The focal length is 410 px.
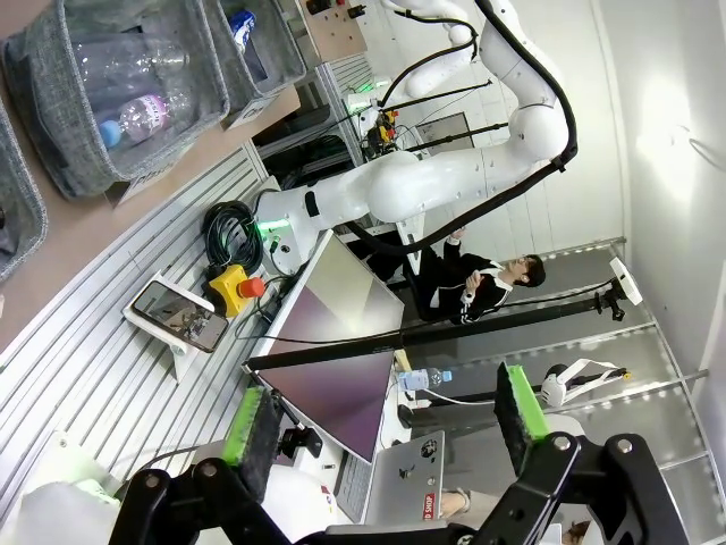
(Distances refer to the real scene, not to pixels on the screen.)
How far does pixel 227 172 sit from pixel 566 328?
10.047ft

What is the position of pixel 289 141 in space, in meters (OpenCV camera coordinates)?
(-0.383, -0.721, 2.045)

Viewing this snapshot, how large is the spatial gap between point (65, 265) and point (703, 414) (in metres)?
3.417

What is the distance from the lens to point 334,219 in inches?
36.80

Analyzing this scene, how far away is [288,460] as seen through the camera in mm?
808

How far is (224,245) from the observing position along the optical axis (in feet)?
2.684

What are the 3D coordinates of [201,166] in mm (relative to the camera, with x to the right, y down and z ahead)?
(-258, -180, 604)

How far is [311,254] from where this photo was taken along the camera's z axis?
1.164m

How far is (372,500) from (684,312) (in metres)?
2.767

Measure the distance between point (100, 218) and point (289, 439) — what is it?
1.926 feet

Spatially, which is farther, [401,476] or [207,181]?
[401,476]

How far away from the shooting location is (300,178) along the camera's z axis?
8.787ft

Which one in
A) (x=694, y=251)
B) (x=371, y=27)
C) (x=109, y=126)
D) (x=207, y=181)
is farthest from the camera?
(x=371, y=27)

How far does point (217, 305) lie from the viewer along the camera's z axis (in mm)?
770

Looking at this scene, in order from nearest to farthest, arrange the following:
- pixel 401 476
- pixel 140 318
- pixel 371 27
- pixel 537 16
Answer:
1. pixel 140 318
2. pixel 401 476
3. pixel 537 16
4. pixel 371 27

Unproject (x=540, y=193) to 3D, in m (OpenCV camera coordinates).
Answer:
(1.627, -0.787, 3.476)

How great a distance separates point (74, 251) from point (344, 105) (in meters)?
1.713

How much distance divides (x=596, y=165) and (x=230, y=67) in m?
3.532

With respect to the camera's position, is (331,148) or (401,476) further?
(331,148)

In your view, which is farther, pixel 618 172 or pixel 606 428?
pixel 618 172

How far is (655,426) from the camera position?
214.3 cm

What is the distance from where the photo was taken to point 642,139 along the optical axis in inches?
100.61

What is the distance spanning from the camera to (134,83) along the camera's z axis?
0.441m
